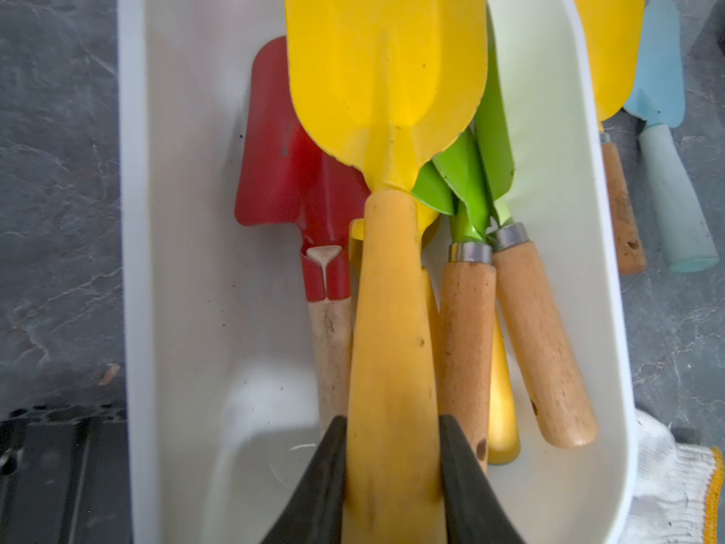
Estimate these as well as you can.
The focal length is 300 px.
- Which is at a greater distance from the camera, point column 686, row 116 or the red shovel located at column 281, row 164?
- Looks like point column 686, row 116.
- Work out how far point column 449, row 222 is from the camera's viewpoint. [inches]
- Roughly 5.2 inches from the viewpoint.
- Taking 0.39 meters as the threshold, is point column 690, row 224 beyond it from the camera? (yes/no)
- No.
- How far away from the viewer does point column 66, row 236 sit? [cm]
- I'd say 13.1 centimeters.
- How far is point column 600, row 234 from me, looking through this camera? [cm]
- I'd estimate 11.6 centimeters.
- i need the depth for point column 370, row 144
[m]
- Around 0.107 meters.
